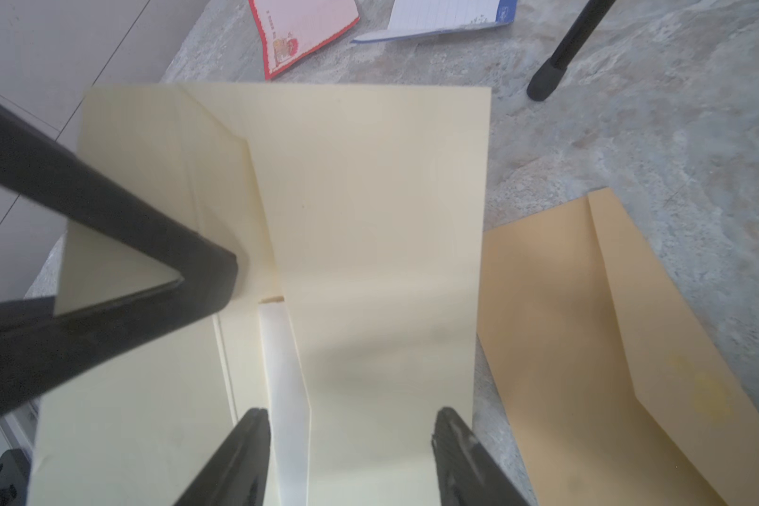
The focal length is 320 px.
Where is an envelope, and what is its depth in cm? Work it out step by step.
Location: (637, 424)
Endpoints: (521, 451), (704, 332)
Apparent span = sqrt((704 - 521)^2 + (451 - 332)^2) = 218 px
True span: about 11.6 cm
Distance from the camera = focal length * true span / apparent span = 320 * 11.6 / 218 = 17.0 cm
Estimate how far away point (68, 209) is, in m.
0.063
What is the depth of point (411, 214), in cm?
10.4
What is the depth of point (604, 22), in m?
0.255
